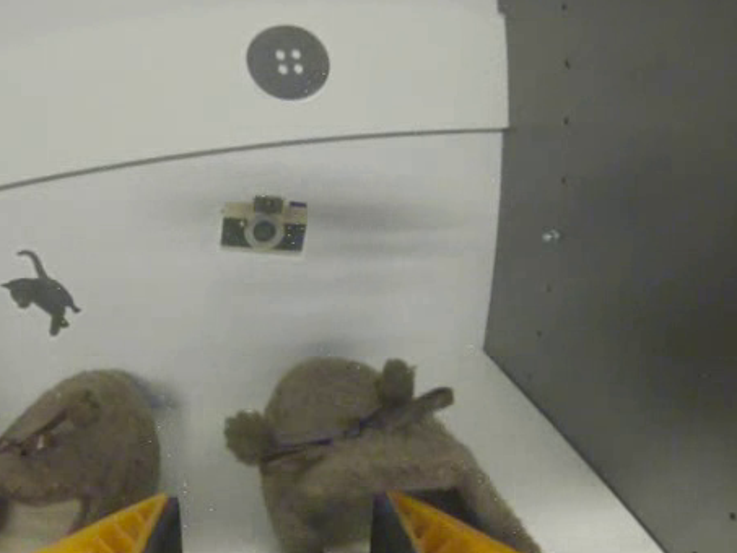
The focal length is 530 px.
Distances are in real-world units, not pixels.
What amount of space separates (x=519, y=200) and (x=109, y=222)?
0.216 m

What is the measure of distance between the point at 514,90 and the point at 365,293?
15.5cm

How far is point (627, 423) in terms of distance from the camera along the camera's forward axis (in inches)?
8.58

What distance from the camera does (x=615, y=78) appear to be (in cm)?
19.9

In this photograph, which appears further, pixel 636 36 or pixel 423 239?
pixel 423 239

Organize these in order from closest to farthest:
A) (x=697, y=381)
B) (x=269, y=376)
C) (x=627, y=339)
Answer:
(x=697, y=381), (x=627, y=339), (x=269, y=376)

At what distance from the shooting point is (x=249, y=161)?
23.6cm

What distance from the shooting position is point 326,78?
232 mm

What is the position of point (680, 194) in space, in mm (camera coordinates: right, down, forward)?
(129, -38, 182)

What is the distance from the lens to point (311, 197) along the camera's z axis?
25.3 cm

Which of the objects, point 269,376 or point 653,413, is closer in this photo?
point 653,413

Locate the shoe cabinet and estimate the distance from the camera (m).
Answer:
(677,195), 0.184 m

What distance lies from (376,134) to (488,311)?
148mm

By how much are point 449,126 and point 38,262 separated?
0.224 metres

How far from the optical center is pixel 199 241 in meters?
0.242

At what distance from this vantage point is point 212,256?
0.248m

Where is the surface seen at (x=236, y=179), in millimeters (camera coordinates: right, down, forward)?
(-60, -53, 237)

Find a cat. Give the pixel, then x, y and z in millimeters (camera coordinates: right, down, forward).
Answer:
(41, 293), at (-162, 9, 225)

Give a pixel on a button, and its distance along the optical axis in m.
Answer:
(290, 62), 0.222 m

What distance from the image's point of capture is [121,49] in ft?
0.632
